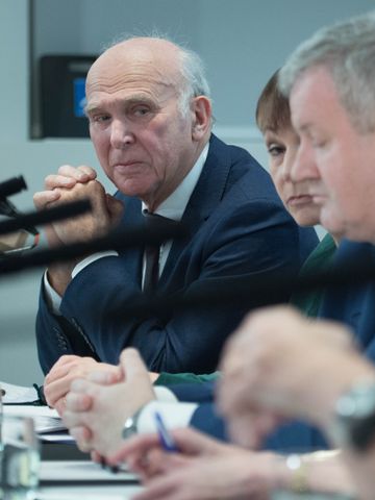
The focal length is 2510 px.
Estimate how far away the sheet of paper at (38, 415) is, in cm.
476.3
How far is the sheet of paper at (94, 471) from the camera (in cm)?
353.8
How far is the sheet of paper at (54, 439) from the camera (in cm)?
430.0
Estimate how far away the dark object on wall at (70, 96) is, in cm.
951.1
